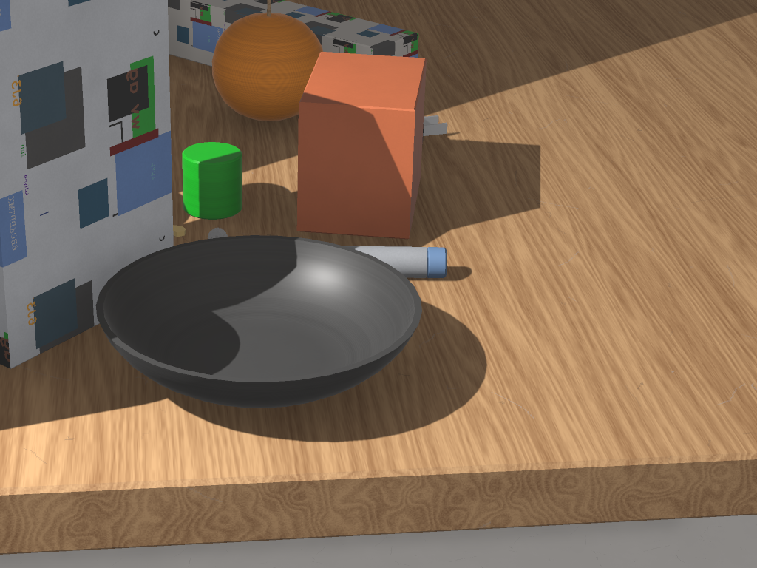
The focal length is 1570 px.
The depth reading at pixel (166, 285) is 69.8 centimetres.
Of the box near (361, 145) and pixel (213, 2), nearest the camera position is the box near (361, 145).
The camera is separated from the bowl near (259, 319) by 70.4 centimetres.
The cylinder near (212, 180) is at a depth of 80.1 centimetres.
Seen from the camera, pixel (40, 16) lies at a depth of 62.0 centimetres.
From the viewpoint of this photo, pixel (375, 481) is 60.3 centimetres away.
